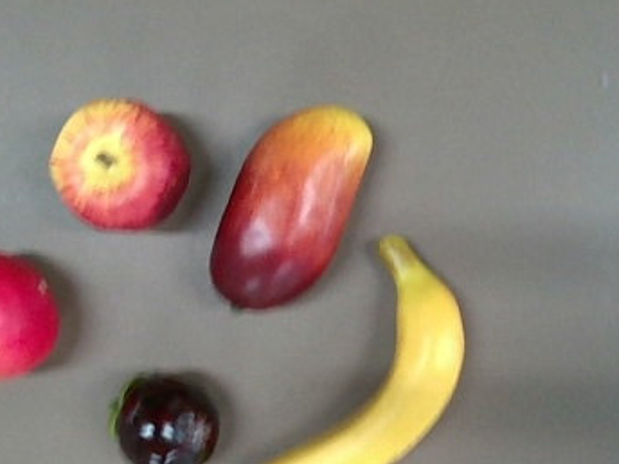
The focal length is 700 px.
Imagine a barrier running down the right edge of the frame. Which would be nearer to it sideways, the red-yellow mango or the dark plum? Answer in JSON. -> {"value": "the red-yellow mango"}
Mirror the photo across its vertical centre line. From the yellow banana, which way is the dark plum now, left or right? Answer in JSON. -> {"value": "right"}
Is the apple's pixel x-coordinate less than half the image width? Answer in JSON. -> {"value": "yes"}
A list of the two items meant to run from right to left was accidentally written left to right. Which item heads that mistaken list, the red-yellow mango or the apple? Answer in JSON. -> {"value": "the apple"}
